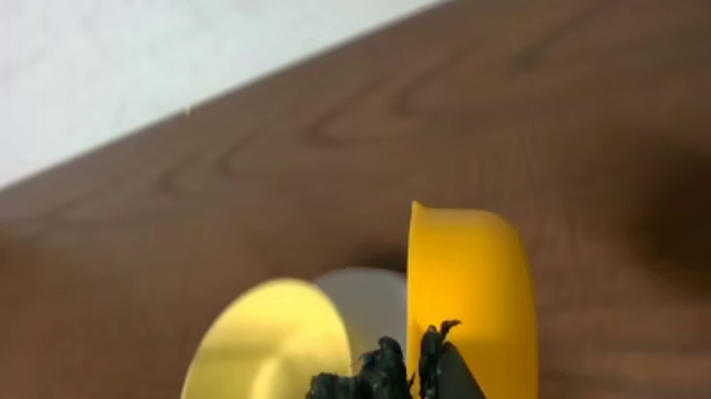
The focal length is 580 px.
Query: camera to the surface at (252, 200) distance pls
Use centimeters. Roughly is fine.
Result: Estimated at 53 cm.
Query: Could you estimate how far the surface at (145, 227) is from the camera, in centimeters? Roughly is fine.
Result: Roughly 61 cm.
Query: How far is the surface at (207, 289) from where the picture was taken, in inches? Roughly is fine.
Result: 20 in.
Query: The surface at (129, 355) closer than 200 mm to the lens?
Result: no
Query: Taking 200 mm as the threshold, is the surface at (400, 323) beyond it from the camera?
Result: yes
